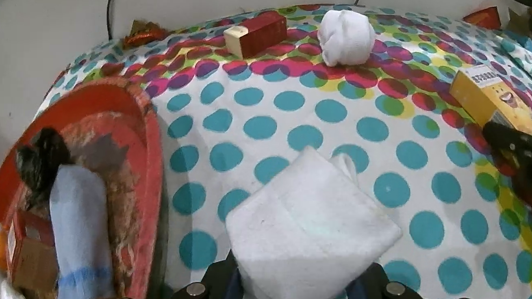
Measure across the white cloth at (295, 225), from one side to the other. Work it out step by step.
Actual size ≈ 4.7 cm
Opposite edges: (263, 187), (346, 285)
Apparent size = sqrt((346 - 263)^2 + (285 - 187)^2) = 128 px
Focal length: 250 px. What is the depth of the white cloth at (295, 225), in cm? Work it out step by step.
Distance = focal length * actual size / apparent size = 250 * 4.7 / 128 = 9.2 cm
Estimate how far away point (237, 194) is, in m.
0.15
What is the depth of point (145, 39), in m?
0.28
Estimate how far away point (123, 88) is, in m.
0.17
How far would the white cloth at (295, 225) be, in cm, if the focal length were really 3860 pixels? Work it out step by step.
Distance = focal length * actual size / apparent size = 3860 * 4.7 / 128 = 141.7 cm
